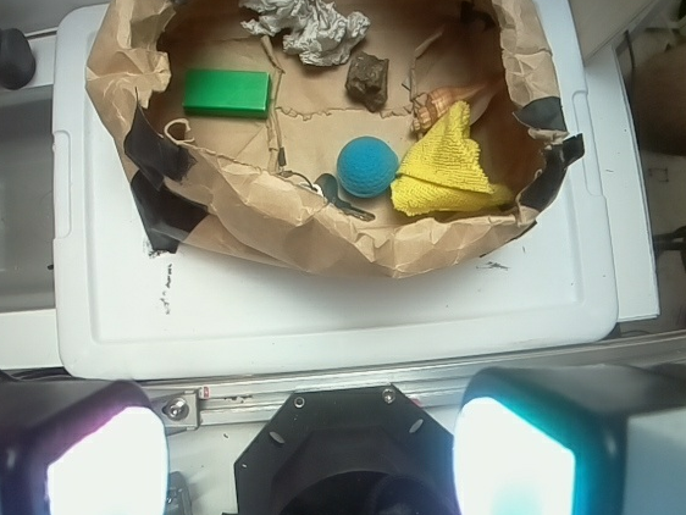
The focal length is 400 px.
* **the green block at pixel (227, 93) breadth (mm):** 34
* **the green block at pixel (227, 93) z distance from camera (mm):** 294
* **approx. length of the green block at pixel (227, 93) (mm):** 65
